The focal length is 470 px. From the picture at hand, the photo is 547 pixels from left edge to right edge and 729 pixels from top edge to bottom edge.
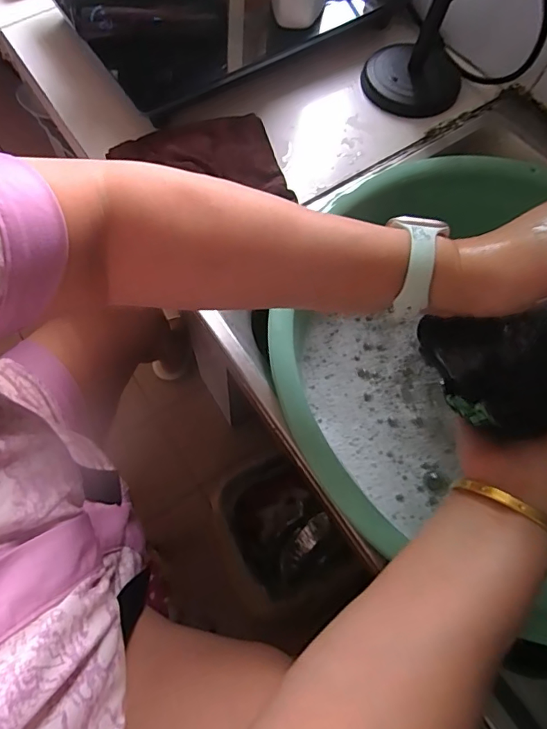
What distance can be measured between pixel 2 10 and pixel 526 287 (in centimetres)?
73.2

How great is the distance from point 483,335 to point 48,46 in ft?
1.975

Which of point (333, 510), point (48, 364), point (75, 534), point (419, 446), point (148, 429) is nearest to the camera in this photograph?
point (75, 534)

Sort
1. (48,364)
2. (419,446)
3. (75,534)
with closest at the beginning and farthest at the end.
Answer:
1. (75,534)
2. (419,446)
3. (48,364)

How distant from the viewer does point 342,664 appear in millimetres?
274

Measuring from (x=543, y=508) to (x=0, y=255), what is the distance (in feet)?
1.060

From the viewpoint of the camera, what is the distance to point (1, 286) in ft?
0.692

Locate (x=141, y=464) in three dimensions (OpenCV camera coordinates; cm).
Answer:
(-32.7, 23.5, 114.8)

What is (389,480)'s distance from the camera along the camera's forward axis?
18.19 inches

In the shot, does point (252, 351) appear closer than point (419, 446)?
Yes

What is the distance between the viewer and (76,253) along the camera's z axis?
25.0 centimetres

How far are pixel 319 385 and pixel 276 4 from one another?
405mm

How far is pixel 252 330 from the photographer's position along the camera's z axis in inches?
16.94

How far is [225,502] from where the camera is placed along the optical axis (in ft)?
2.913

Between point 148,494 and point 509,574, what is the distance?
942 mm

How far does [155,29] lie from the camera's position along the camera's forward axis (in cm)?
45.0

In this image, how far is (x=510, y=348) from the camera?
0.289m

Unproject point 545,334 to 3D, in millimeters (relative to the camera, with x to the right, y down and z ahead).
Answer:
(143, -19, 269)

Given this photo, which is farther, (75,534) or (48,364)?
(48,364)

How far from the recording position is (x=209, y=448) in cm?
114.0

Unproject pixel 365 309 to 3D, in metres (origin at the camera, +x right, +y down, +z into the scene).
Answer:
(0.058, -0.039, 0.314)

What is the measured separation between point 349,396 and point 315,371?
4.1 centimetres

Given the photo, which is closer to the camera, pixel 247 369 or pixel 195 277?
pixel 195 277
